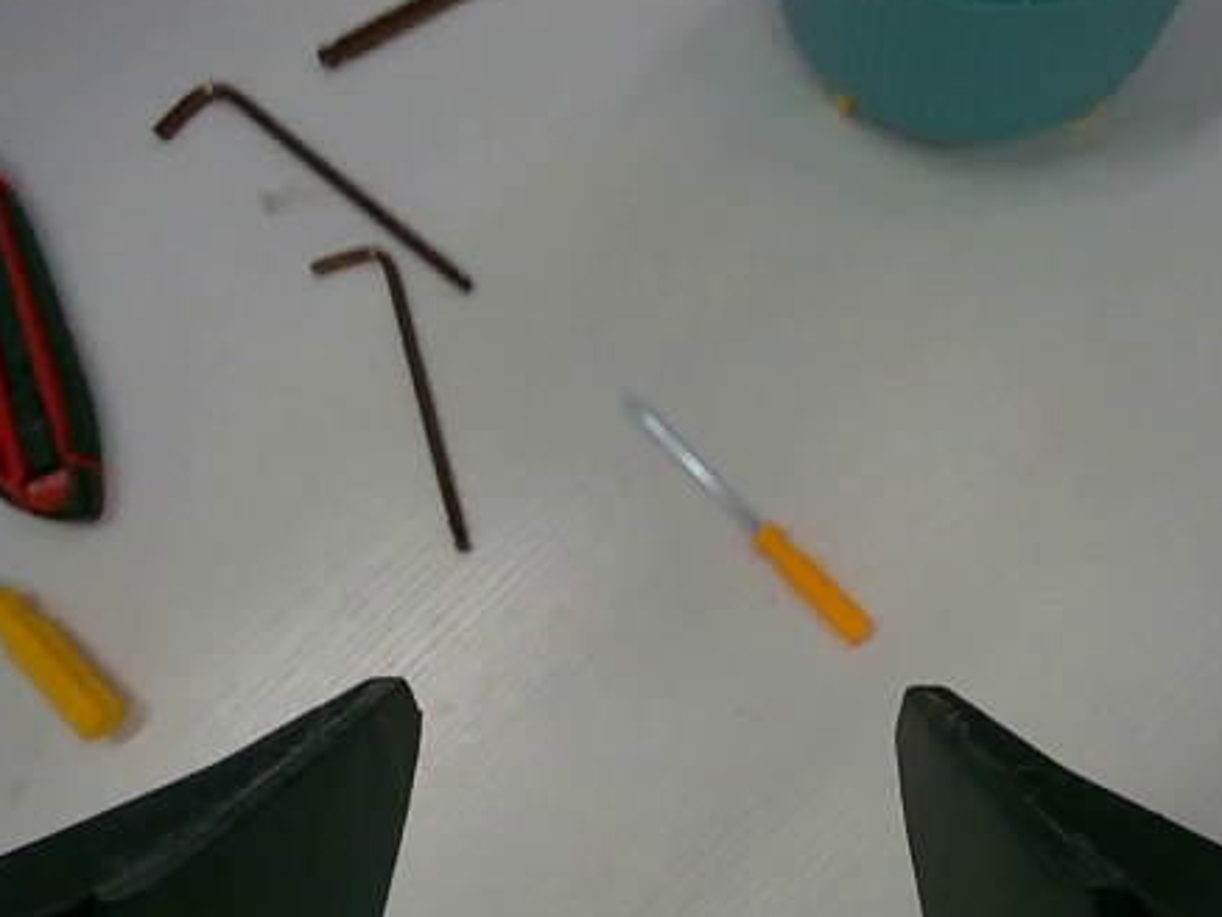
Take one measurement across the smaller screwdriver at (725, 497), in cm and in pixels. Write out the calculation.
True size ≈ 12.1 cm
Edges: (627, 399), (866, 638)
Size in pixels = sqrt((866 - 627)^2 + (638 - 399)^2) = 338 px
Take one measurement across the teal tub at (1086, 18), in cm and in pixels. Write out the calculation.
True size ≈ 12.5 cm
Edges: (787, 18), (1170, 18)
Size in pixels = 1170 - 787 = 383 px
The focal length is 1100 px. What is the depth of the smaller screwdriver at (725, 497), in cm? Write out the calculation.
Depth = focal length * true size / size in pixels = 1100 * 12.1 / 338 = 39.4 cm
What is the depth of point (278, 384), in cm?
40.5
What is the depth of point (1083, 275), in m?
0.394
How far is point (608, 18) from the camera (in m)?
0.426
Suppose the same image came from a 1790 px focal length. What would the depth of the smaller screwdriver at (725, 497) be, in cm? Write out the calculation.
Depth = focal length * true size / size in pixels = 1790 * 12.1 / 338 = 64.1 cm
